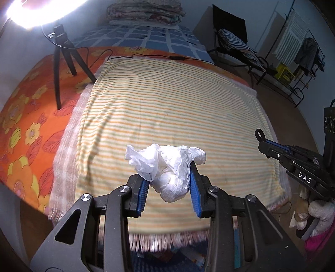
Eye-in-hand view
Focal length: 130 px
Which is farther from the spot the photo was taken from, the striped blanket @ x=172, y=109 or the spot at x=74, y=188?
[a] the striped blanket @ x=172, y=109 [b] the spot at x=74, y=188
[a] the striped blanket @ x=172, y=109
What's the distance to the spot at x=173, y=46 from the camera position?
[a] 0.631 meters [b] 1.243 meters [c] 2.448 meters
[a] 0.631 meters
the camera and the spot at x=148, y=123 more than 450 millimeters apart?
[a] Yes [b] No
[b] No
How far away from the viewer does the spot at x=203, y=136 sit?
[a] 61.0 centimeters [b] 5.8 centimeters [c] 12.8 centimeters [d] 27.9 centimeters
[d] 27.9 centimeters
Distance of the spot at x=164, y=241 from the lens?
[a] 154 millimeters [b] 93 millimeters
[a] 154 millimeters
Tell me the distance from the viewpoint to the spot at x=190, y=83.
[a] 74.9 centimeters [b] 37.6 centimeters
[b] 37.6 centimeters
